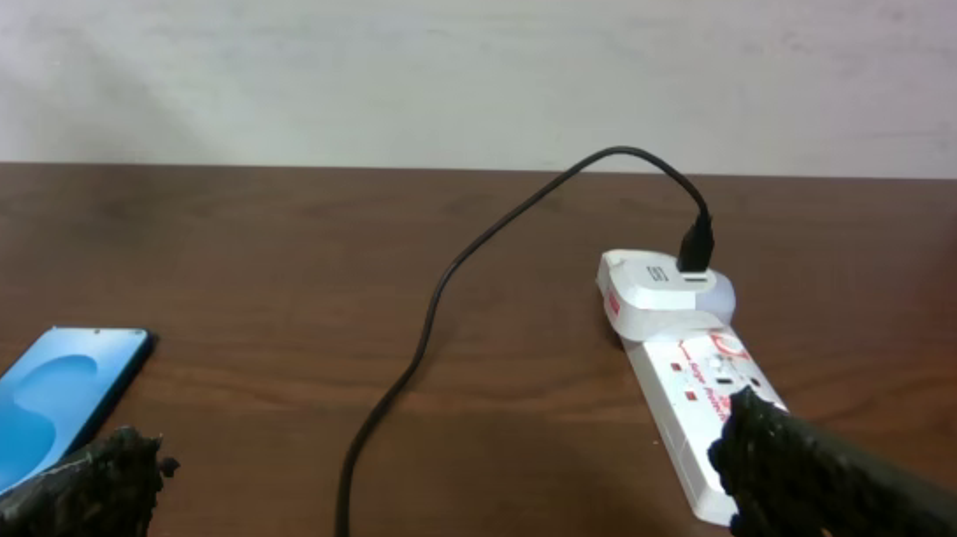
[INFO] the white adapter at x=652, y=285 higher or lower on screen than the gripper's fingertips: higher
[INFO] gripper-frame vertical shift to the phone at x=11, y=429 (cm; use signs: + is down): 13.7
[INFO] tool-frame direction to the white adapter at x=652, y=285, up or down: down
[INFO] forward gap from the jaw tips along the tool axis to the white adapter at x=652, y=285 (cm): 23.4
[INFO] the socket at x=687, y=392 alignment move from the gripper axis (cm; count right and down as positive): 14.2, 11.8
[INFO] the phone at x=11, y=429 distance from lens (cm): 30.1
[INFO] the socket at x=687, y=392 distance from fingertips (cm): 25.4
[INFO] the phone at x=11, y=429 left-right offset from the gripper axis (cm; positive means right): -21.8
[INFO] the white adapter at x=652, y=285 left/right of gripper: right
